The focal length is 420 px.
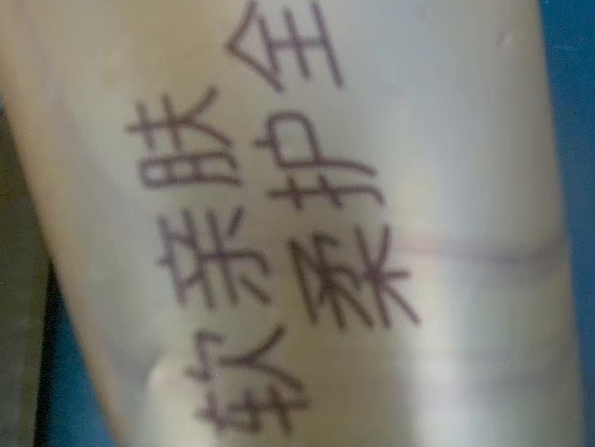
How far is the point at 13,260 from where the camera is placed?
12.6cm

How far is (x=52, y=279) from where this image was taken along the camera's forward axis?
14.4cm

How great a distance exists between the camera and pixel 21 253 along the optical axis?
0.420 feet

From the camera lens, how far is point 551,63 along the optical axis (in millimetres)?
122

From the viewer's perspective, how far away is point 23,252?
0.129 meters

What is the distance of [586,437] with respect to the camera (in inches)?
4.39

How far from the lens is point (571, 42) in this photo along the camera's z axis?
122mm

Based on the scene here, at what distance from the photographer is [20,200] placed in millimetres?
127

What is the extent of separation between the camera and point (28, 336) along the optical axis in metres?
0.131
